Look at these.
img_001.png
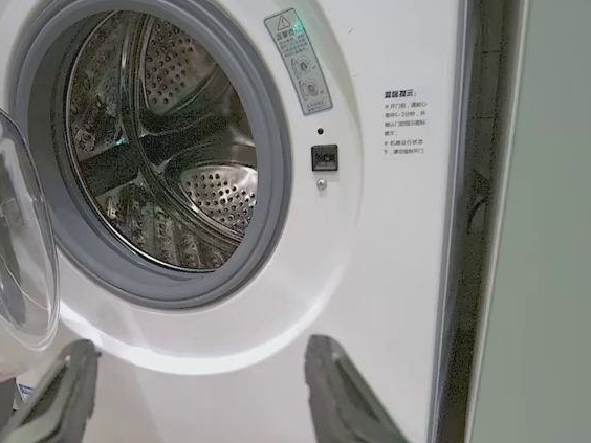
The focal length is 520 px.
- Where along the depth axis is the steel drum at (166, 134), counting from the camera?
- about 82.7 cm
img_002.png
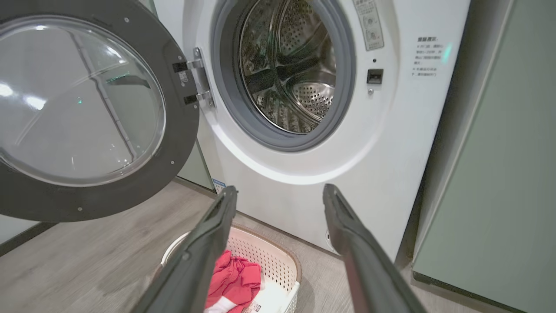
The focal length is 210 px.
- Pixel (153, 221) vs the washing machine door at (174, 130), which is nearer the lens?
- the washing machine door at (174, 130)
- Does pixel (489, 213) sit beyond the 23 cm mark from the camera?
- yep
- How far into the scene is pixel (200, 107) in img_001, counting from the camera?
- about 78.7 cm
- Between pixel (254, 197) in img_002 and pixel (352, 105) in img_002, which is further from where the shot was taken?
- pixel (254, 197) in img_002
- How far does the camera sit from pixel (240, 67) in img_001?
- about 44.2 cm
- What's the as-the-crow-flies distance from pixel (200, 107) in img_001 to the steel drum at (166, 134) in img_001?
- about 8.3 cm
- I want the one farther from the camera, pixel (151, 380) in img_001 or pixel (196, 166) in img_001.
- pixel (196, 166) in img_001
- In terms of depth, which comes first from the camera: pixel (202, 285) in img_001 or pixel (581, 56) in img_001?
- pixel (581, 56) in img_001
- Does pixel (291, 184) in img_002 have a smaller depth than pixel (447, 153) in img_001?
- nope
